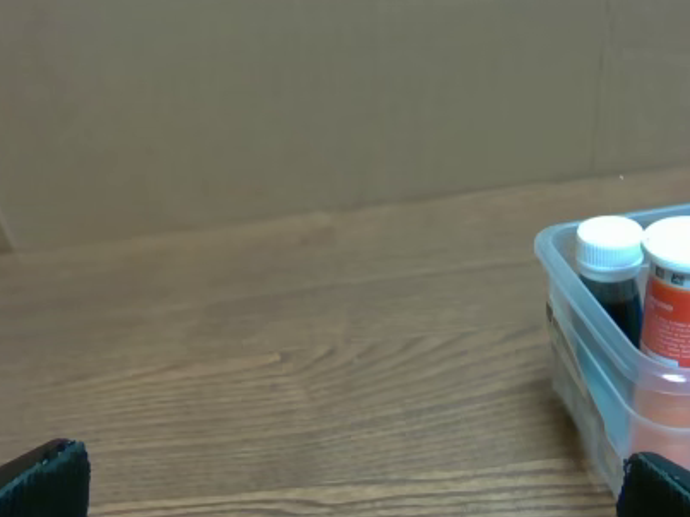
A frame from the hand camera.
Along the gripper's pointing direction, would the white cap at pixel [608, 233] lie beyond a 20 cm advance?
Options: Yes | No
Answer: No
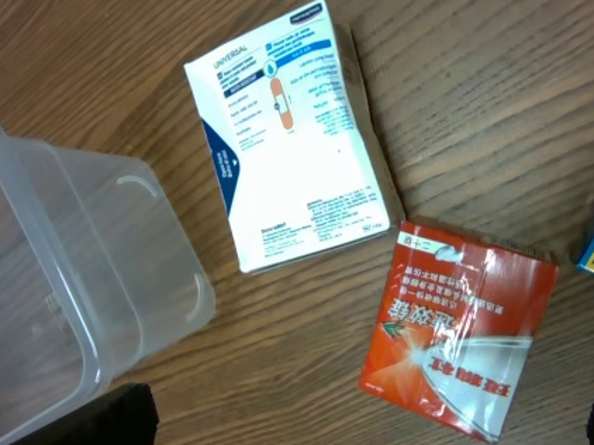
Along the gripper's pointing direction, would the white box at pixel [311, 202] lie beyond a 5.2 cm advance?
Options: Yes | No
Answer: Yes
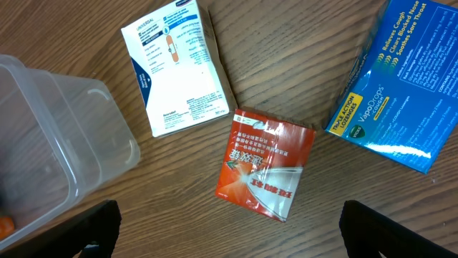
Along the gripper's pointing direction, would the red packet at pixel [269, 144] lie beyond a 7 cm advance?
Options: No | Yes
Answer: Yes
